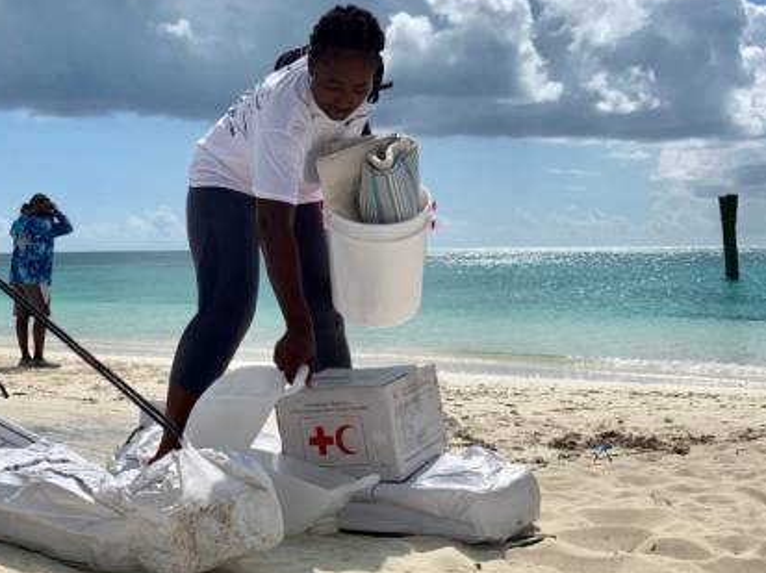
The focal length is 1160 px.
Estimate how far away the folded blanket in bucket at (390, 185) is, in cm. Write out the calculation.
Edge pixels: (391, 136), (391, 224)
Actual size ≈ 25.2 cm
Size in the image = 224 - 136 = 88 px
Depth = focal length × actual size / size in the image = 1160 × 25.2 / 88 = 332.2 cm
